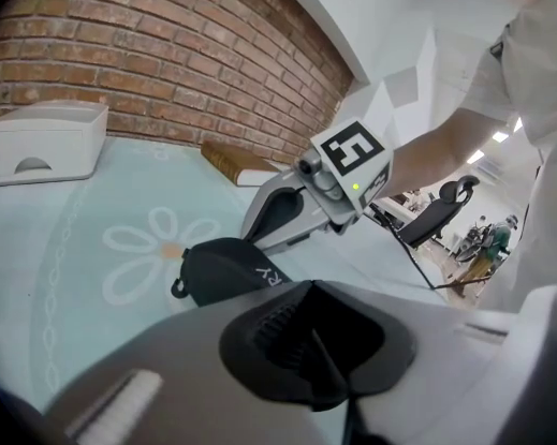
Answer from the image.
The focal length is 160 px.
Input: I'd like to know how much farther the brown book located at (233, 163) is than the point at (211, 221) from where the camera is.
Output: 5.0 inches
